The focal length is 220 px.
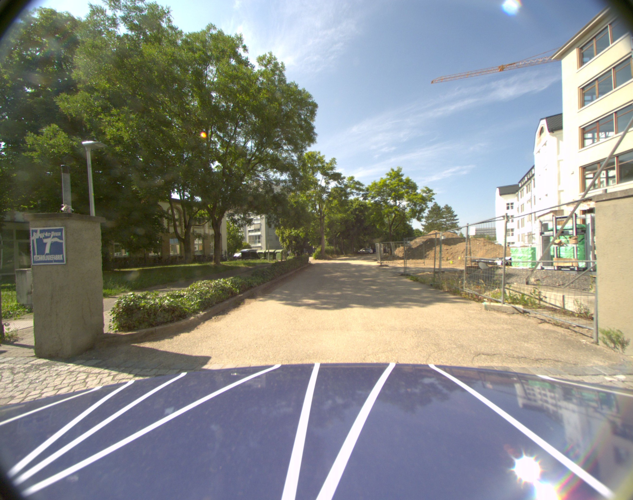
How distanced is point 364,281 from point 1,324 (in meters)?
10.6

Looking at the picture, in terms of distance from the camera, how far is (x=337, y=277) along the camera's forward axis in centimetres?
1198

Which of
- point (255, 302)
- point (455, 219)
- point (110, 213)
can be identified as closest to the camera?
point (255, 302)

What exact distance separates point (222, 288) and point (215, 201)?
190 inches

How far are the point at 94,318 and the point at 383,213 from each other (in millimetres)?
28316

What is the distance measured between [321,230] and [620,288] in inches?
1104

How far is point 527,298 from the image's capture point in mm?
5126

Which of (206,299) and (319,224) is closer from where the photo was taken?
(206,299)

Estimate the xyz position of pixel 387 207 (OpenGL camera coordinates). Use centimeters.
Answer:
(916, 588, -2928)

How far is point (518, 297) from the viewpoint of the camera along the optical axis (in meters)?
5.28

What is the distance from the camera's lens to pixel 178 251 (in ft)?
89.5

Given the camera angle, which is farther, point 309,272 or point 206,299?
point 309,272

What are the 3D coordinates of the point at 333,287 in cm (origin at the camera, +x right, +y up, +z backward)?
(63, -137, -870)

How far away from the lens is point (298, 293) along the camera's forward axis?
7953 millimetres

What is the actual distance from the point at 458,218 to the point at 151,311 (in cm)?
9194

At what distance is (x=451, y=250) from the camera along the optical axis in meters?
23.5

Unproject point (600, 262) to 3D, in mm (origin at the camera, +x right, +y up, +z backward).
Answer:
(3515, -124, -2761)

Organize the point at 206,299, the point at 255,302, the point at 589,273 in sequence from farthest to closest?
1. the point at 255,302
2. the point at 206,299
3. the point at 589,273

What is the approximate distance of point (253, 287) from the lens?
757 centimetres

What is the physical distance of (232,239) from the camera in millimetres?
45876

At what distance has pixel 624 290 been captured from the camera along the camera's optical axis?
255 cm

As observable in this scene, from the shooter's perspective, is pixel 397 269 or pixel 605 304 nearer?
pixel 605 304

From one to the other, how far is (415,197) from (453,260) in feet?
27.3
